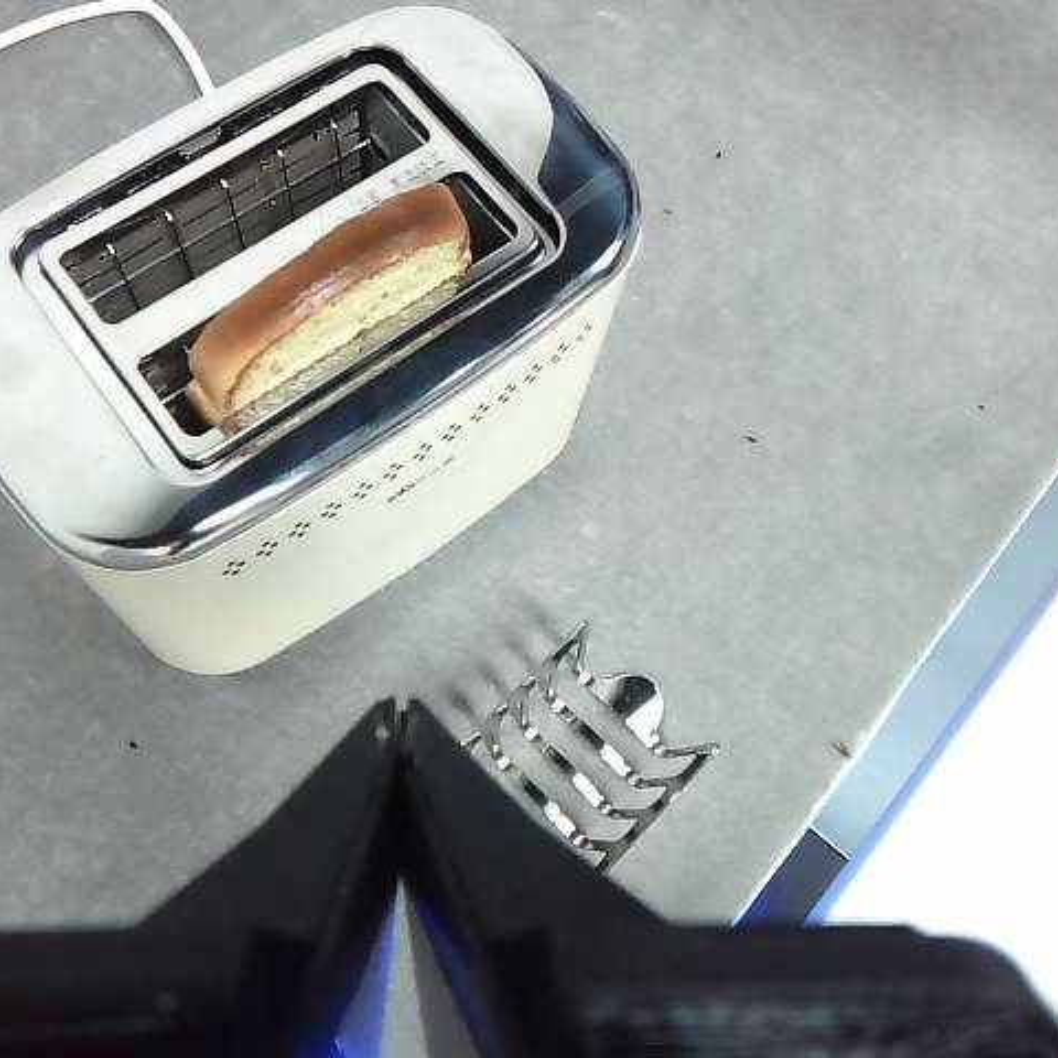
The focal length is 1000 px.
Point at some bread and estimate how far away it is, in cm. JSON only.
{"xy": [393, 263], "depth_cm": 31.1}
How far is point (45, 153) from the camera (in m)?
0.599
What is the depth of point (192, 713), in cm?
48.0
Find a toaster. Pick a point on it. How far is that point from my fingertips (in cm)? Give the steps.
Where the fingertips would meet: at (406, 771), depth ≈ 12.3 cm
Toaster: at (228, 541), depth ≈ 33.1 cm
Ahead = object depth − fingertip depth = 33.1 − 12.3 = 20.8 cm
Right of the fingertips ≈ -5.7 cm
Down from the fingertips ≈ -2.6 cm
Distance = √(ahead² + right² + down²) = √(20.8² + (-5.7)² + (-2.6)²) = 21.7 cm
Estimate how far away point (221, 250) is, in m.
0.411
